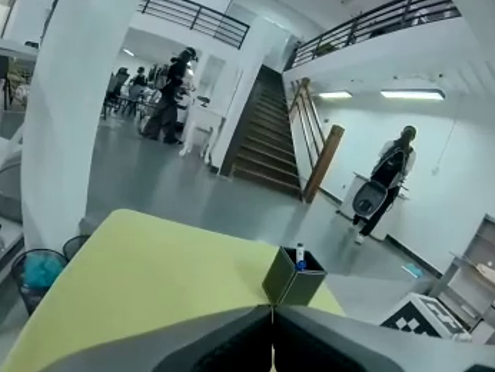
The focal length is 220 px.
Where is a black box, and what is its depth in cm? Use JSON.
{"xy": [286, 285], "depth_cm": 42.0}
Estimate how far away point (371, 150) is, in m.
3.761
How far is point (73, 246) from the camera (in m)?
0.771
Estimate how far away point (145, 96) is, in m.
4.185
